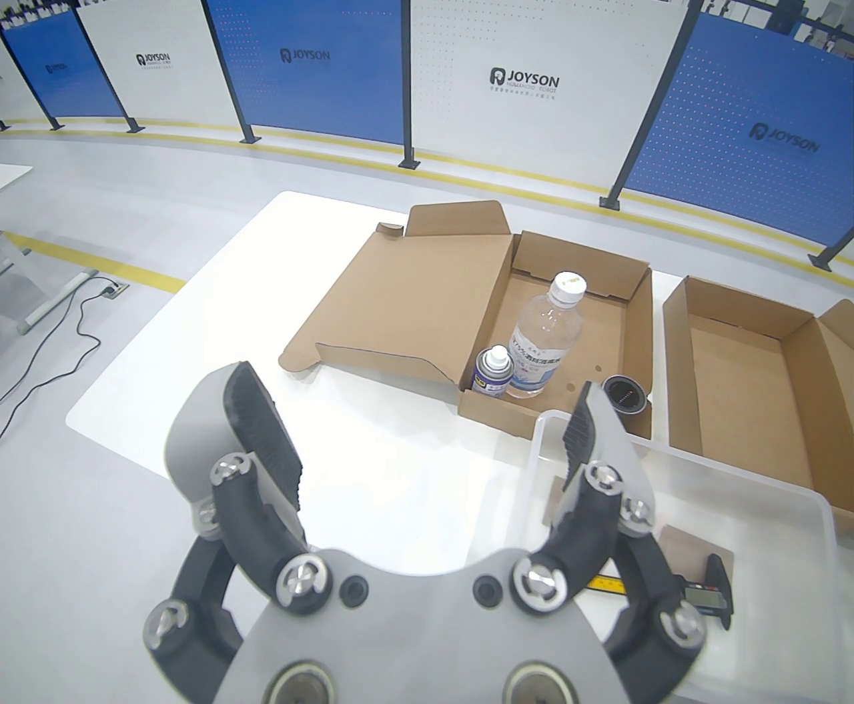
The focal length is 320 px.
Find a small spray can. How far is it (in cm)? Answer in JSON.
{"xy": [494, 365], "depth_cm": 33.9}
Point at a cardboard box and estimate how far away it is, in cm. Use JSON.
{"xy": [416, 304], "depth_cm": 47.0}
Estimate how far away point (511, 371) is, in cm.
34.6
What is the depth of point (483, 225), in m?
0.534
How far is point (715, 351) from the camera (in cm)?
47.7
